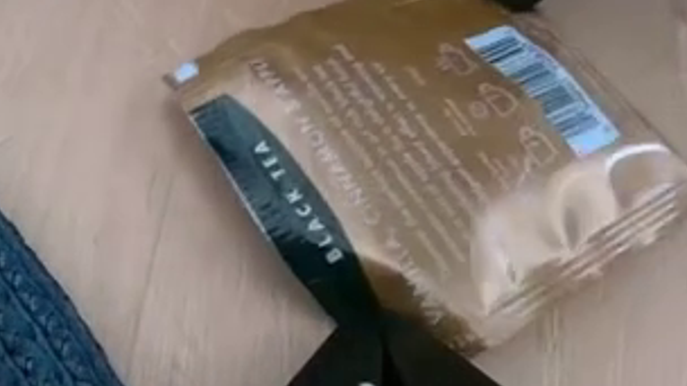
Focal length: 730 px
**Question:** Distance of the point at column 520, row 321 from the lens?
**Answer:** Depth: 0.094 m.

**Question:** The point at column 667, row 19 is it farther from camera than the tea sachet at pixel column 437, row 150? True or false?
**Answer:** true

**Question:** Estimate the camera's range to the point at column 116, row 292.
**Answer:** Somewhere near 0.087 m.

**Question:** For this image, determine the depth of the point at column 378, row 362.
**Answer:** I'd estimate 0.088 m.

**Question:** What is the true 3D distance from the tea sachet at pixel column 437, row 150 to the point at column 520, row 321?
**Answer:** Close to 0.025 m.

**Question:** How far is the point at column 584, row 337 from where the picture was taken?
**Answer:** 0.097 m or so.

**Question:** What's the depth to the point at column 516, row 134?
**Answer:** Looks like 0.102 m.

